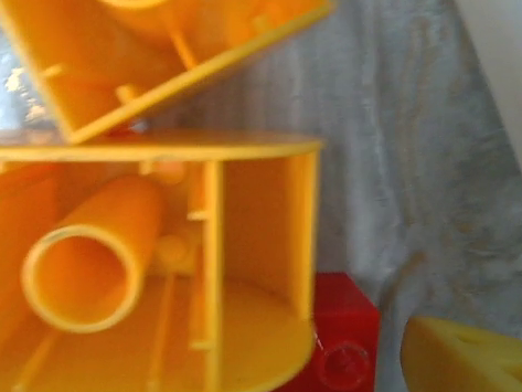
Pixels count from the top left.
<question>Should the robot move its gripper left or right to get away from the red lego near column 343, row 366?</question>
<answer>left</answer>
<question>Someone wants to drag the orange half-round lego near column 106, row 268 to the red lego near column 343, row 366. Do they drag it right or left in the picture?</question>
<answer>right</answer>
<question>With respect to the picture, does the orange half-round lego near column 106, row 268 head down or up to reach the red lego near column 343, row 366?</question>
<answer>down</answer>
